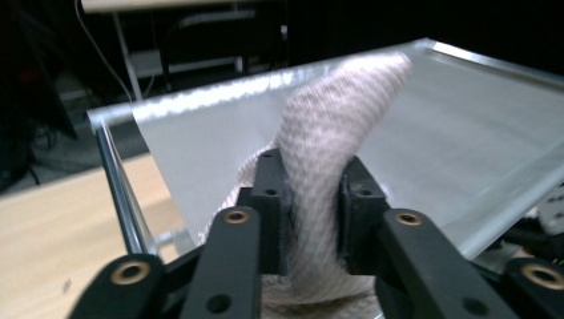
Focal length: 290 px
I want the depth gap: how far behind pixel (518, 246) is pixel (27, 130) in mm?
1388 mm behind.

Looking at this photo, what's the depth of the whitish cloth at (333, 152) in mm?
Somewhere near 89 mm.

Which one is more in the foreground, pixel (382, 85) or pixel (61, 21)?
The nearer one is pixel (382, 85).

